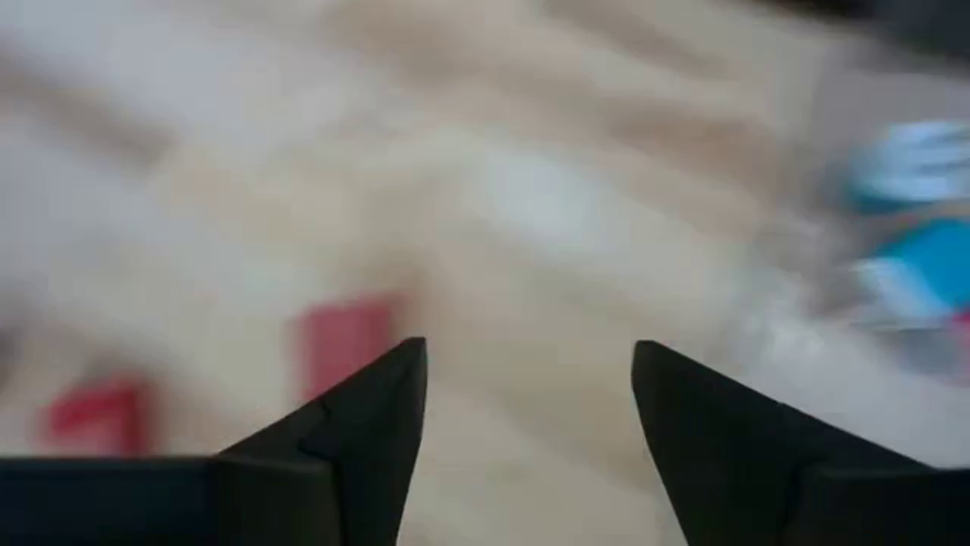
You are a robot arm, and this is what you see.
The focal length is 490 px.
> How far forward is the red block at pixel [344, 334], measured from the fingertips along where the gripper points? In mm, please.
118
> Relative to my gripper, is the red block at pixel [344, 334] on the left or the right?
left
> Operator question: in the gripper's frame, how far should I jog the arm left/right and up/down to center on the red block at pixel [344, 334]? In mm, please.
80 left, 54 down
